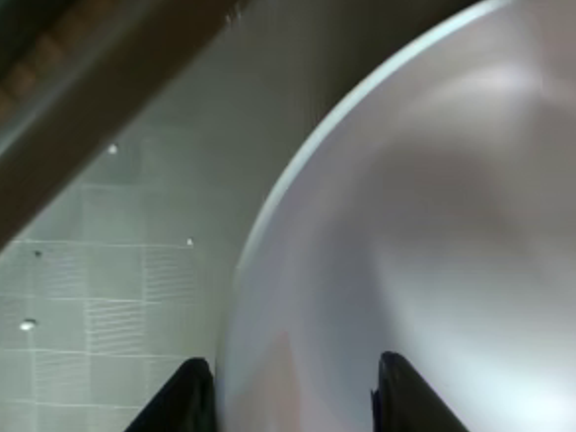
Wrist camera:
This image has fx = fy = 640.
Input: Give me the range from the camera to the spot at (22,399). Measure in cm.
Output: 14.4 centimetres.
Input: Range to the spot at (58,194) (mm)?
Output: About 132 millimetres.
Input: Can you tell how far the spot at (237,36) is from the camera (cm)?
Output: About 12.4 centimetres from the camera.
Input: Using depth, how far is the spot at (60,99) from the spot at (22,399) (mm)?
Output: Around 69 millimetres.
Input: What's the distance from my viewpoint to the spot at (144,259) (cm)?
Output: I'd say 13.6 centimetres.
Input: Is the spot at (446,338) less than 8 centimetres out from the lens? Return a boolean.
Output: False
